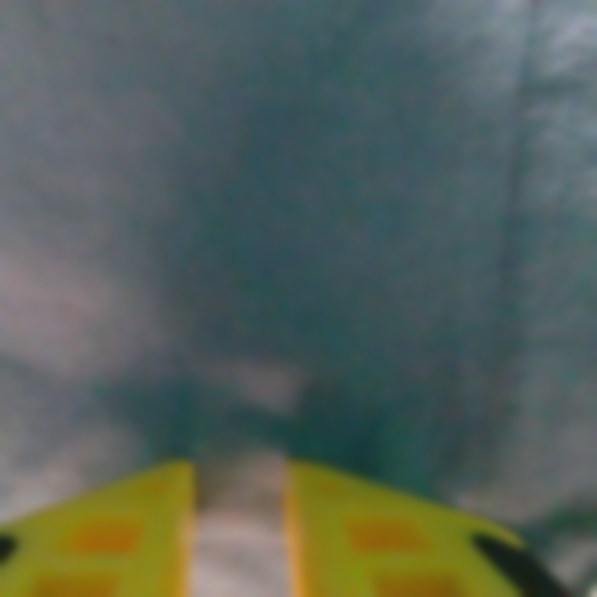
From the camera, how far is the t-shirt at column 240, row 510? 10.4cm
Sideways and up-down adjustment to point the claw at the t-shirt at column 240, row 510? Right 0.0cm, down 1.4cm
